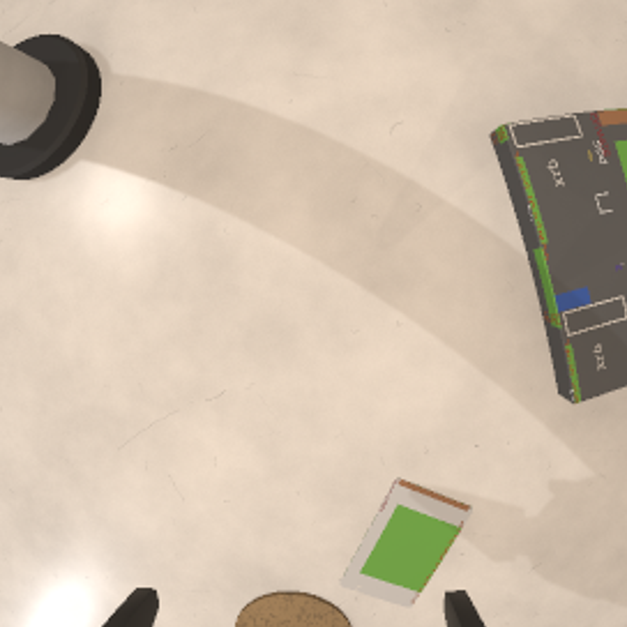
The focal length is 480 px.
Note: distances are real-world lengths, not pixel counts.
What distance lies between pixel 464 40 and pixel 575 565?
0.338 m

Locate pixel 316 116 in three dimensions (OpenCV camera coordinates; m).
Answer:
(0.001, -0.105, 0.241)

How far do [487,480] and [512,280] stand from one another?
0.118m

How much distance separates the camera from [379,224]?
245 mm

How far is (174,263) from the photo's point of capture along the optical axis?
25.3 centimetres

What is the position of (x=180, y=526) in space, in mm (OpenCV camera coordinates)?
(-86, 130, 269)

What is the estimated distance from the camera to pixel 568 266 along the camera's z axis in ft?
0.715

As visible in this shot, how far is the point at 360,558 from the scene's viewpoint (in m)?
0.264

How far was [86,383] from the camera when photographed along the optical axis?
0.263 m

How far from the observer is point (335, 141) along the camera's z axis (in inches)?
9.51

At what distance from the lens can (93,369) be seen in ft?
0.859

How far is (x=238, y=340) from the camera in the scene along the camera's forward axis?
0.255 m
